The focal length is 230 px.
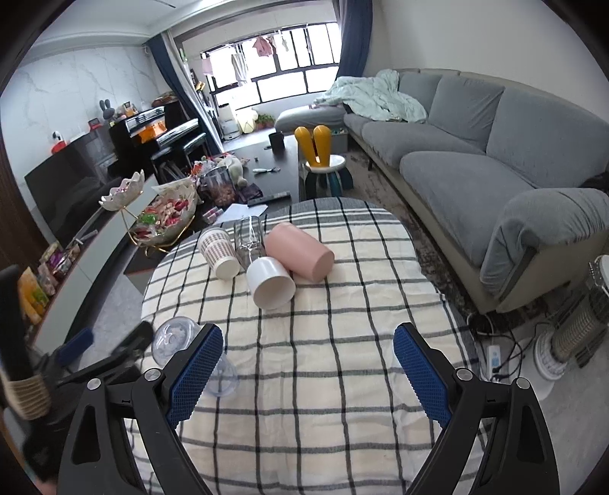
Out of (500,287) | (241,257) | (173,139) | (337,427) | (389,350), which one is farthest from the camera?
(173,139)

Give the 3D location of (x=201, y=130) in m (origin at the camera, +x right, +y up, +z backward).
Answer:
(-1.491, 1.839, -2.676)

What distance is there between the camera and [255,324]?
35.2 cm

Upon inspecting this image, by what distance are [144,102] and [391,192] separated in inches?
125.66

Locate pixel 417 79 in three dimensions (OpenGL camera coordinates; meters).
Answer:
(1.008, 1.683, -1.502)

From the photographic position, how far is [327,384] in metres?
0.27

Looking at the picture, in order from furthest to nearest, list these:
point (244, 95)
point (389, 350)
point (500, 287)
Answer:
1. point (244, 95)
2. point (500, 287)
3. point (389, 350)

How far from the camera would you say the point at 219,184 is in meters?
0.79

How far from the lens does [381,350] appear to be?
11.21 inches

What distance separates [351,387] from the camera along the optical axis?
25.8 centimetres

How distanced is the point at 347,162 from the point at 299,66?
3.12 meters

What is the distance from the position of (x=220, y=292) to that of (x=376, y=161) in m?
1.46

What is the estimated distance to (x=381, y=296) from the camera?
0.35 m

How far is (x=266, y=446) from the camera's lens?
0.706 feet

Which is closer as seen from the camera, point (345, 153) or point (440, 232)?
point (440, 232)

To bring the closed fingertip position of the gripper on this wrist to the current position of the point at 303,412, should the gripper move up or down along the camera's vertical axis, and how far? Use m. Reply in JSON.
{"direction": "down", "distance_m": 0.147}

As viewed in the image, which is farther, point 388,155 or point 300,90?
point 300,90

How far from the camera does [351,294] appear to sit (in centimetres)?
36.1

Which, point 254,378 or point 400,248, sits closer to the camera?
point 254,378

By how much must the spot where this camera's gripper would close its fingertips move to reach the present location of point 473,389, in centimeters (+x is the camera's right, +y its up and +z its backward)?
(5.7, -0.8, 7.1)

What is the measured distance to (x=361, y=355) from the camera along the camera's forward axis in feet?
0.94

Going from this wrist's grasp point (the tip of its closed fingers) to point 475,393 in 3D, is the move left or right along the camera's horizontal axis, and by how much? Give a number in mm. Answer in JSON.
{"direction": "right", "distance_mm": 56}

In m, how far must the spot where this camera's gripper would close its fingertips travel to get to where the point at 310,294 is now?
0.25

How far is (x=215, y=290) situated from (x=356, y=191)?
4.435ft

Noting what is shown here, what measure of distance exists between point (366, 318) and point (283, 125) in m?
2.46

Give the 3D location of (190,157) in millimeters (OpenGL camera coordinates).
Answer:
(-1385, 1225, -2306)

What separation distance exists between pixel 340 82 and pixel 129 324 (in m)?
3.13
